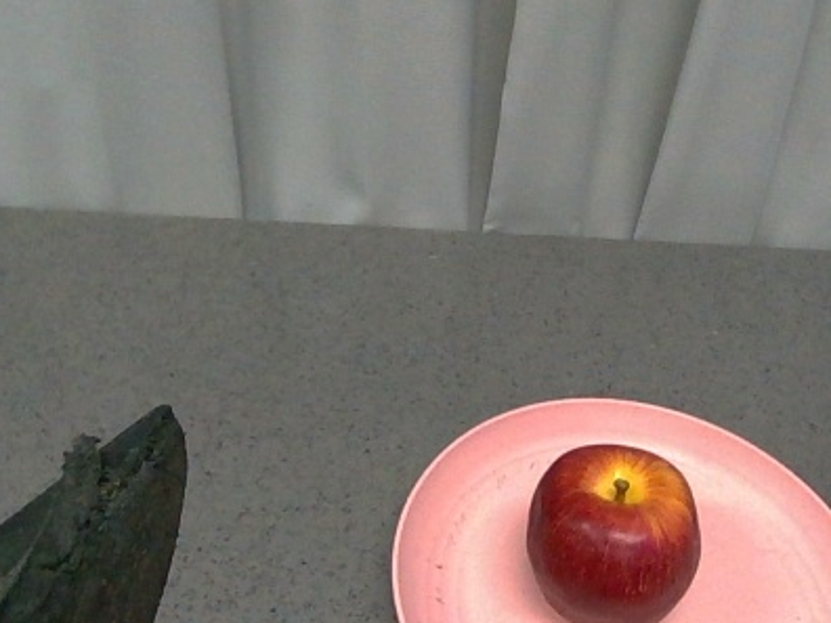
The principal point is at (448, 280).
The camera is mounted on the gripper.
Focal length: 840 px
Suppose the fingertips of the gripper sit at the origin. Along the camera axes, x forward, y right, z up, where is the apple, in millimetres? (249, 59, -86)
